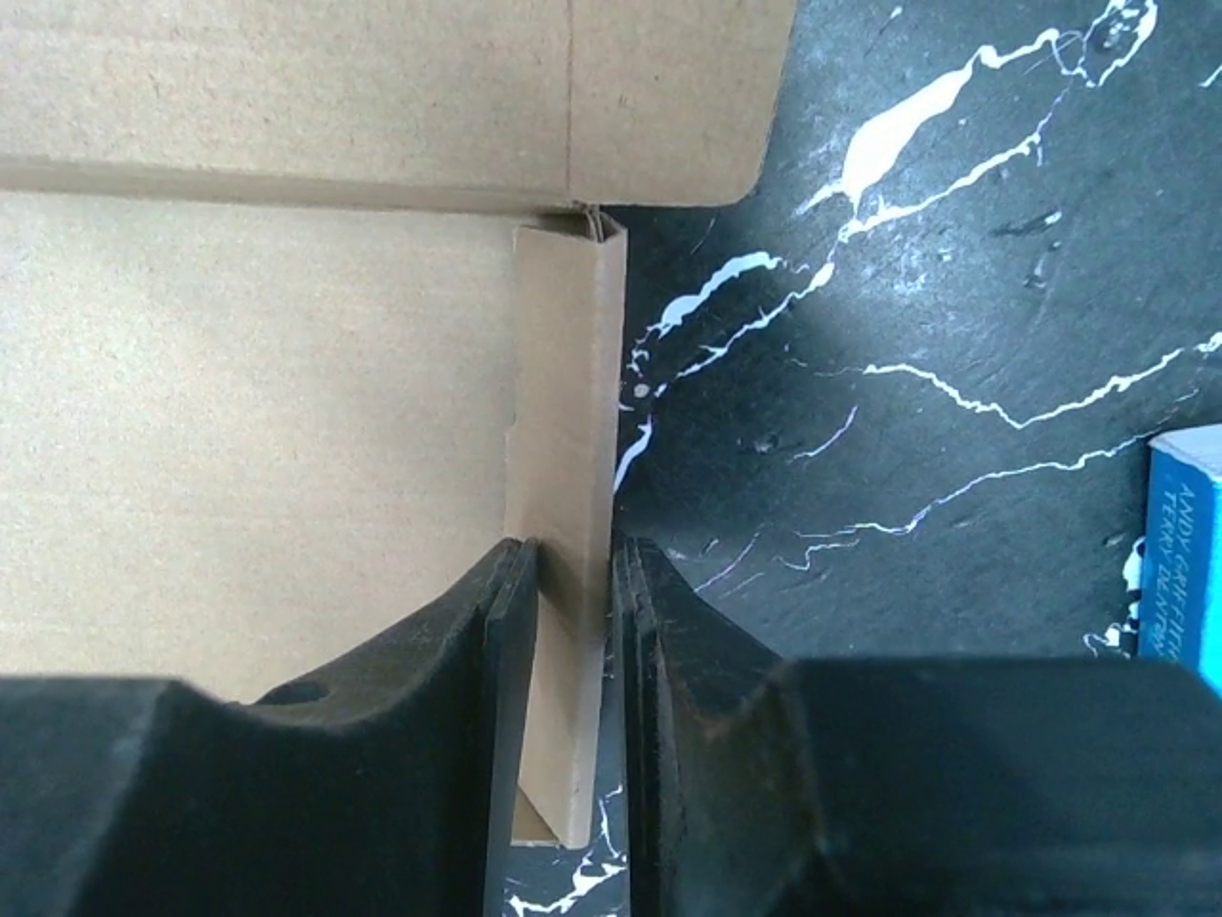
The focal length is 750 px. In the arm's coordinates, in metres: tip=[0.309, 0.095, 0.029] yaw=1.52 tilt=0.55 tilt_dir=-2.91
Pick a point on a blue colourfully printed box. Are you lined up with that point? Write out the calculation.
Blue colourfully printed box: pixel (1180, 591)
Going straight down, the gripper lands at: (571, 550)
Gap right in the picture ≈ 0.114 m
Gap up in the picture ≈ -0.001 m
Picture right, in the arm's axes = (cos(yaw), sin(yaw)) = (cos(1.52), sin(1.52)) = (0.051, 0.999)
Picture up, in the arm's axes = (-sin(yaw), cos(yaw)) = (-0.999, 0.051)
Move = gap right × picture right + gap up × picture up = 0.114 × (0.051, 0.999) + (-0.001) × (-0.999, 0.051) = (0.007, 0.114) m
Target = tip + move = (0.309, 0.095) + (0.007, 0.114) = (0.316, 0.209) m
Distance to move = √(0.007² + 0.114²) = 0.114 m
Lined up (within 0.02 m)? 0.114 ≥ 0.02, so no
